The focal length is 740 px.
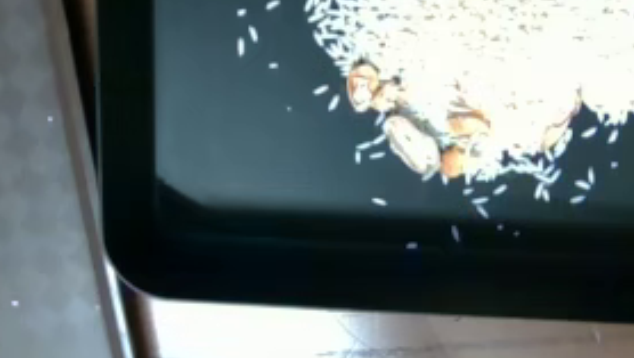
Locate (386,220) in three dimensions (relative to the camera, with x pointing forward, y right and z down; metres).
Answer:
(0.307, 0.029, 0.016)

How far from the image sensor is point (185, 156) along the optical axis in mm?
304

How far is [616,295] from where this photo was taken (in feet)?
0.958

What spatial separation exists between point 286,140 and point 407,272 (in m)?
0.072

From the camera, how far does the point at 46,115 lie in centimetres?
30.2

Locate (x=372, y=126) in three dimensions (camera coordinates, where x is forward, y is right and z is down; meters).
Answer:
(0.295, 0.022, -0.021)

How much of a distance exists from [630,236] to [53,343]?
0.250 m

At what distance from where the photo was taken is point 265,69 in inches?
11.48

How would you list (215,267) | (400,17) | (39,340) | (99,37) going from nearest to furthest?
(99,37) < (400,17) < (215,267) < (39,340)

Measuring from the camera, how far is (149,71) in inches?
11.53

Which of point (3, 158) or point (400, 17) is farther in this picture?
point (3, 158)

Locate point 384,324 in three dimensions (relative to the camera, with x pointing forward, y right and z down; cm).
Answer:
(32.3, 2.9, 6.1)

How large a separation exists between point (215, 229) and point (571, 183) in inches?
5.75

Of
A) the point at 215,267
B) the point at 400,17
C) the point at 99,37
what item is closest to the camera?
the point at 99,37

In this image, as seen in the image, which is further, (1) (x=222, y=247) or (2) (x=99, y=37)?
(1) (x=222, y=247)

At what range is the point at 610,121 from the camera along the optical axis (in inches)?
11.40

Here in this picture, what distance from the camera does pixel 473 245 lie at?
308 millimetres

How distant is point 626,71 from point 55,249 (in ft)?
0.800

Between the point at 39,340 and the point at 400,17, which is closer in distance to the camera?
the point at 400,17

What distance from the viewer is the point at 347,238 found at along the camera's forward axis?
311 mm

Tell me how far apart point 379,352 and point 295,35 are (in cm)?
14.1

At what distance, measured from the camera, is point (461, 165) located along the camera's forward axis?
297mm
